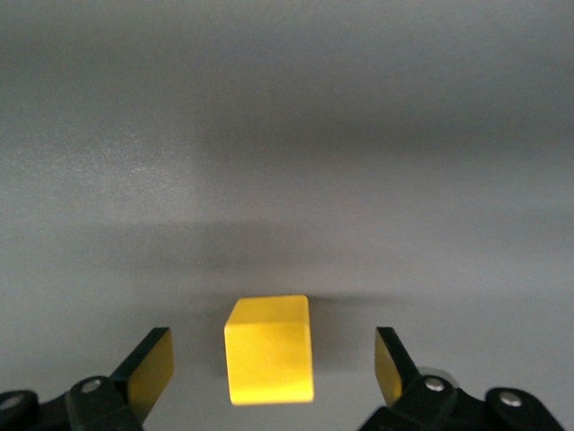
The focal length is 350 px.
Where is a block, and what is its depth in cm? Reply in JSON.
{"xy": [269, 349], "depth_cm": 19.6}
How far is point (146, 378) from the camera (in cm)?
12.6
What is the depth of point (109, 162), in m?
0.235
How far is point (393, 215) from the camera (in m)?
0.235
